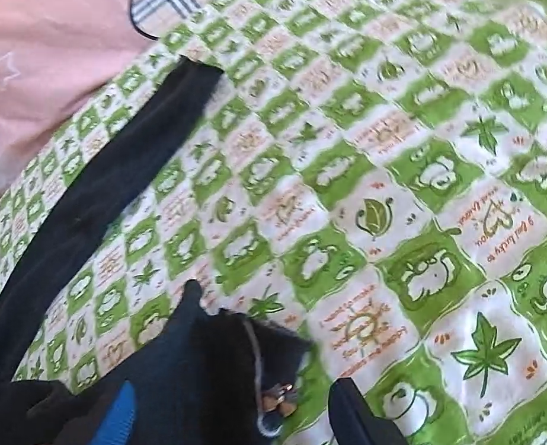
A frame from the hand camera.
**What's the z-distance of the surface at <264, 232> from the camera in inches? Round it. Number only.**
9

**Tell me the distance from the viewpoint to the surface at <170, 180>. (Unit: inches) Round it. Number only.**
14

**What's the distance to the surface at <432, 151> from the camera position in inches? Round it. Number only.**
8

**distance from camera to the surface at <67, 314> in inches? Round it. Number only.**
12

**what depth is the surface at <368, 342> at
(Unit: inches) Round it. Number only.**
6

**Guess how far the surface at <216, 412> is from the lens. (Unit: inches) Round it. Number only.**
6

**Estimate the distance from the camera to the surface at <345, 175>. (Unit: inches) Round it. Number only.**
9

